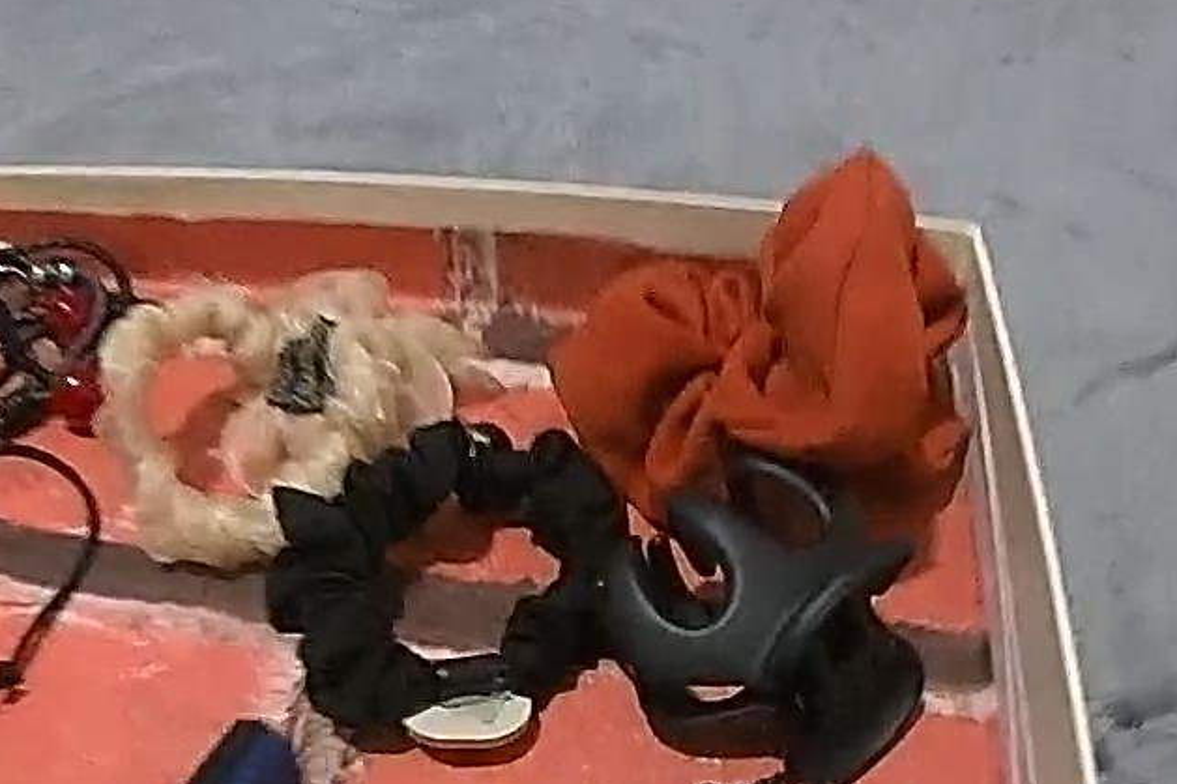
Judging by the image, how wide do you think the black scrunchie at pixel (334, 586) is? The black scrunchie at pixel (334, 586) is roughly 6.5cm across.
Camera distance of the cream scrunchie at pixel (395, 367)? The cream scrunchie at pixel (395, 367) appears at a camera distance of 22.7cm.
